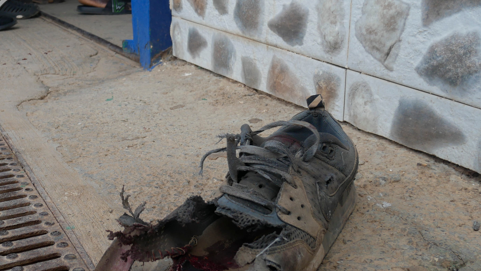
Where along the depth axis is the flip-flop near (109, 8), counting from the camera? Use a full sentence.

In this image, the depth of the flip-flop near (109, 8) is roughly 9.8 ft.

